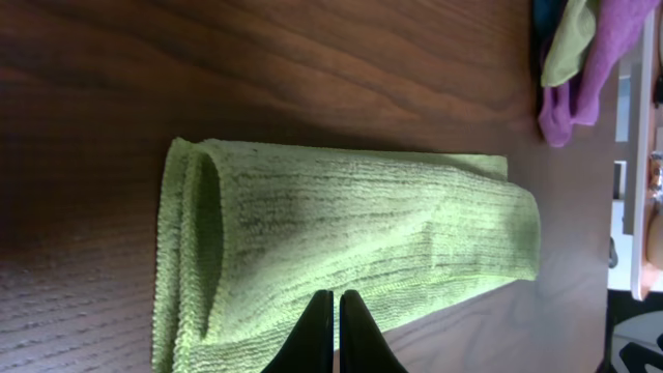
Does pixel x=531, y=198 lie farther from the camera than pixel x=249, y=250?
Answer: yes
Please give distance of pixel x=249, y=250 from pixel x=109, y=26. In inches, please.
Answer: About 3.6 inches.
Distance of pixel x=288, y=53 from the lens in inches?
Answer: Maybe 6.4 inches.
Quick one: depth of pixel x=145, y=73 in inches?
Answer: Estimated at 4.8 inches.
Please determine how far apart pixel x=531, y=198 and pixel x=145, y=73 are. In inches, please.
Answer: Estimated: 12.5 inches.
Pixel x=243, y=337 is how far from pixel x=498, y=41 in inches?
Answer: Somewhere around 12.5 inches.
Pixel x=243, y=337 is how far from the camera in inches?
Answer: Around 5.2 inches.
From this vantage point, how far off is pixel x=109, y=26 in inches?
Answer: Maybe 4.5 inches.
